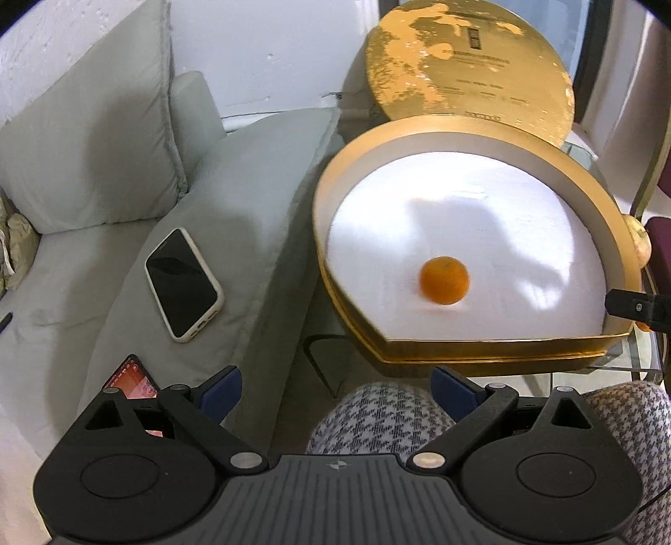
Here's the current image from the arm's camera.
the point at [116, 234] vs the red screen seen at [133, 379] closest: red screen seen at [133, 379]
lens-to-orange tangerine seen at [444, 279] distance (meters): 0.272
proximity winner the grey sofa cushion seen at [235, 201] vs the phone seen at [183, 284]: phone
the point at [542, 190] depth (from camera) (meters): 0.347
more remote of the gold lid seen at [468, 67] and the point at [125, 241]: point at [125, 241]
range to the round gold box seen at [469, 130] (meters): 0.367
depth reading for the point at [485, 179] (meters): 0.365
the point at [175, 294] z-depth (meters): 0.336
